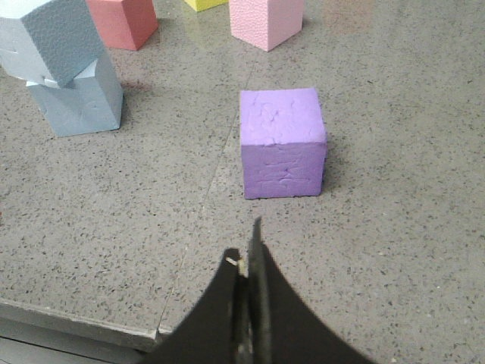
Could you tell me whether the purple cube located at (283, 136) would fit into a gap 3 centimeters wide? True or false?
False

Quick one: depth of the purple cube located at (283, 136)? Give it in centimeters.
Around 25.1 centimeters

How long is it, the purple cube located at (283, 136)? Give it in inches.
Around 3.2 inches

